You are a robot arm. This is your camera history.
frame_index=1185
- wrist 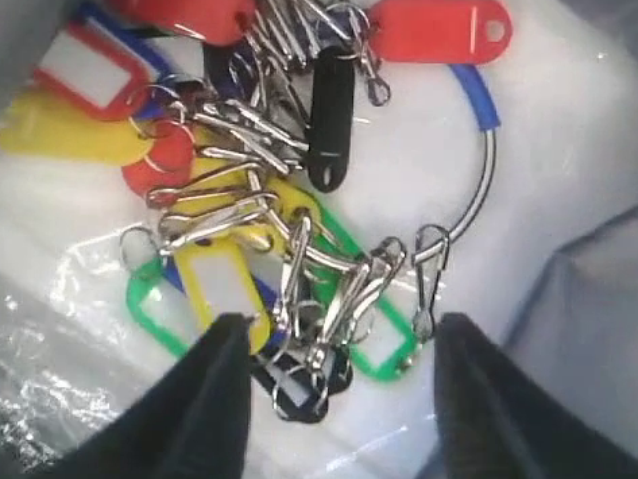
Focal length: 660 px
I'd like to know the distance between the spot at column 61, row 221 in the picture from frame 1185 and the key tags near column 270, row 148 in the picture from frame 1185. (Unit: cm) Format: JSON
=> {"result_cm": 6.9}
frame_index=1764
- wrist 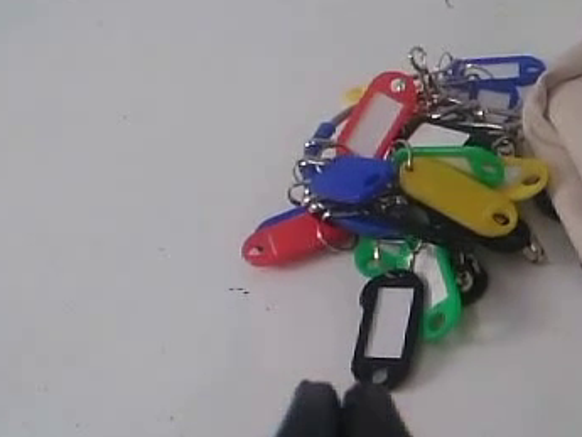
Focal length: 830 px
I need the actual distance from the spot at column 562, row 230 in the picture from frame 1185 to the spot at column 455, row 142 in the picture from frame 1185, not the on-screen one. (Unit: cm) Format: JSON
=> {"result_cm": 4.6}
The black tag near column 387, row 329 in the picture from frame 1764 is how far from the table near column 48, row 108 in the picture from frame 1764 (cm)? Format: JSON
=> {"result_cm": 25.1}
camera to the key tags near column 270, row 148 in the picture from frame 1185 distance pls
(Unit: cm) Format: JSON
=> {"result_cm": 21.6}
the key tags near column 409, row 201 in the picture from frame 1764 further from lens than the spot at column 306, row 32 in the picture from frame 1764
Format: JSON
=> {"result": false}
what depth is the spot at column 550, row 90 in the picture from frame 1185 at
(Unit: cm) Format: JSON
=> {"result_cm": 21.6}
